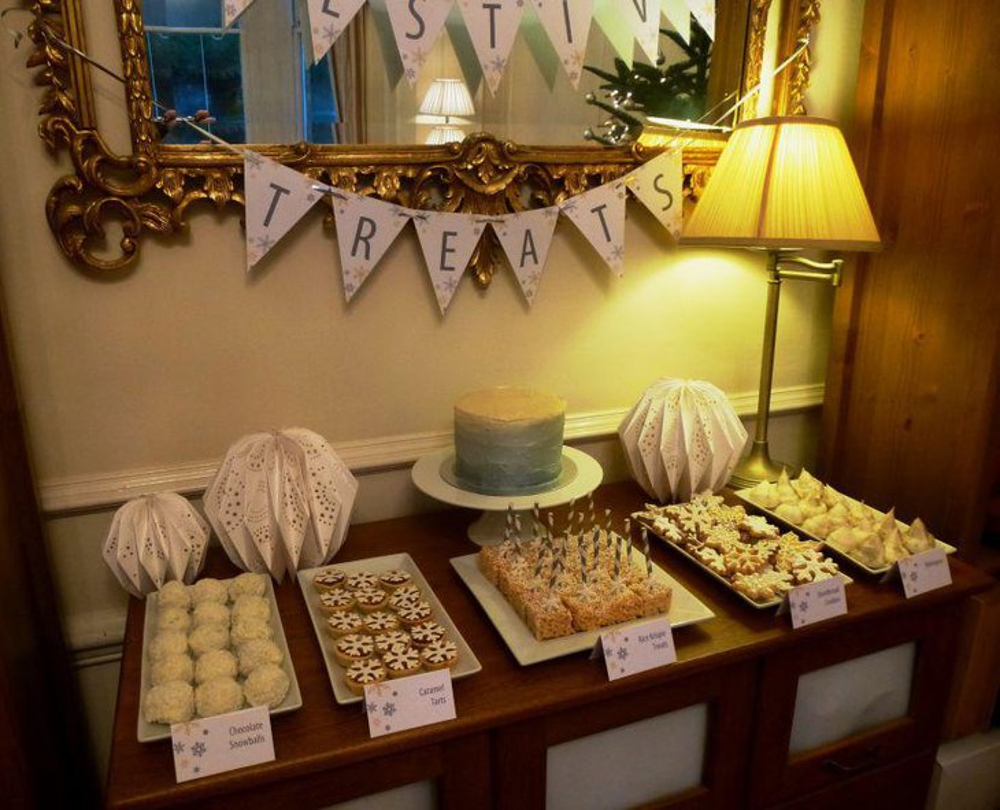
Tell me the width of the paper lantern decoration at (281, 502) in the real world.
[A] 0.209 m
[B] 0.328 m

[A]

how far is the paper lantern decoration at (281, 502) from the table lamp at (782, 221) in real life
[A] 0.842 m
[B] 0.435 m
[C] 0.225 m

[A]

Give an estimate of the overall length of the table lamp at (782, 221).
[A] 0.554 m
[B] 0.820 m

[A]

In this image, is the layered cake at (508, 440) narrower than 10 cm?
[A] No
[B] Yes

[A]

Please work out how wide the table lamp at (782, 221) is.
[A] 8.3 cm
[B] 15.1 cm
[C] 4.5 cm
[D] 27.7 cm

[D]

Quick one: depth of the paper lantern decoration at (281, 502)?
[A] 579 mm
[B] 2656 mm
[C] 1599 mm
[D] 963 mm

[C]

